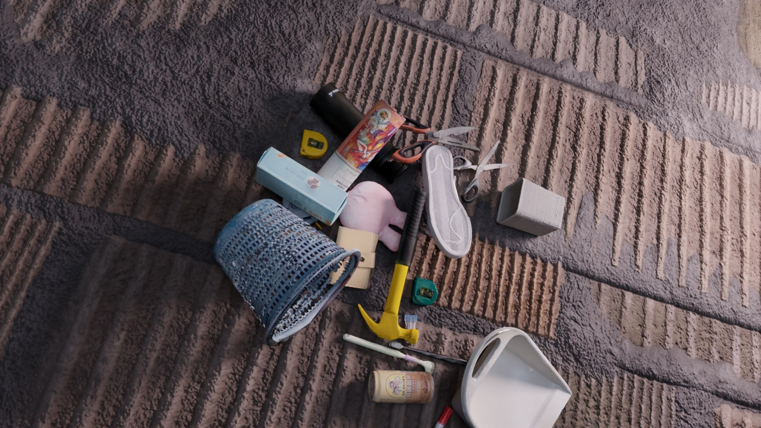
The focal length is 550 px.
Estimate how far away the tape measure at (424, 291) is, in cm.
111.0
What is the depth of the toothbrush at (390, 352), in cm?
106.1
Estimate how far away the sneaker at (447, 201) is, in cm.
114.1
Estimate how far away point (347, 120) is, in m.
1.129
